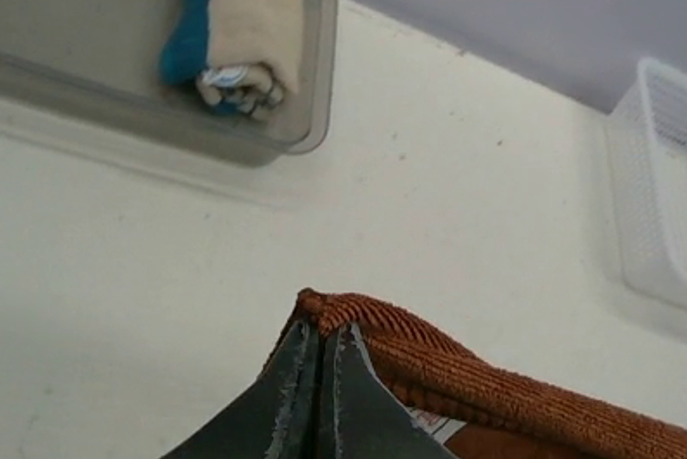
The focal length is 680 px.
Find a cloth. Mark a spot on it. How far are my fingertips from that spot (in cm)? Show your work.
Where the fingertips would meet: at (328, 326), depth ≈ 14.8 cm
Cloth: at (234, 45), depth ≈ 60.8 cm
Ahead = object depth - fingertip depth = 60.8 - 14.8 = 46.0 cm
Right of the fingertips ≈ -11.1 cm
Down from the fingertips ≈ -17.7 cm
Distance = √(ahead² + right² + down²) = √(46.0² + (-11.1)² + (-17.7)²) = 50.5 cm
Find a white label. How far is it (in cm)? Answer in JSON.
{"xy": [449, 425], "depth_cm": 16.6}
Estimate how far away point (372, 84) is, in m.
0.80
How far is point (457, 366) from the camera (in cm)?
15.7
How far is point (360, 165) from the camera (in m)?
0.73
